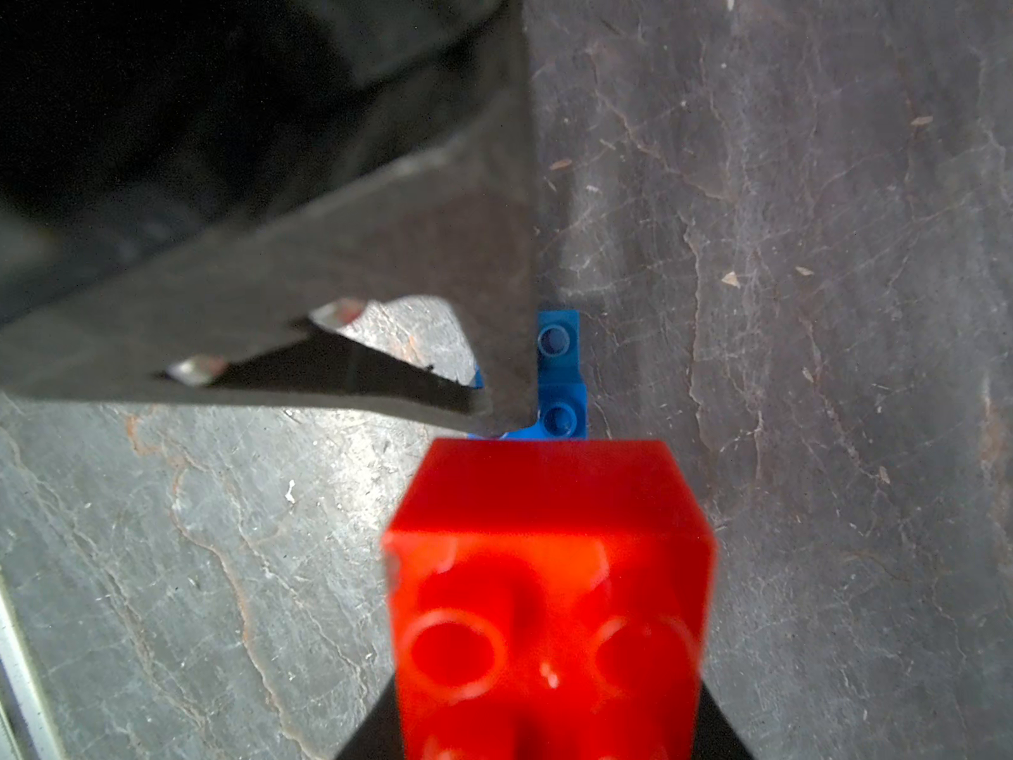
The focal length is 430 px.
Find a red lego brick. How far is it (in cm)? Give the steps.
Pixel: (551, 542)
Endpoints: (389, 599), (708, 599)
Apparent span = 708 - 389 = 319 px
Physical span ≈ 4.1 cm
Distance from the camera = focal length · physical span / apparent span = 430 · 4.1 / 319 = 5.5 cm
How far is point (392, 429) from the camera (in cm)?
15.0
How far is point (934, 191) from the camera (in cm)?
13.7
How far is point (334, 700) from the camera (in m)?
0.170
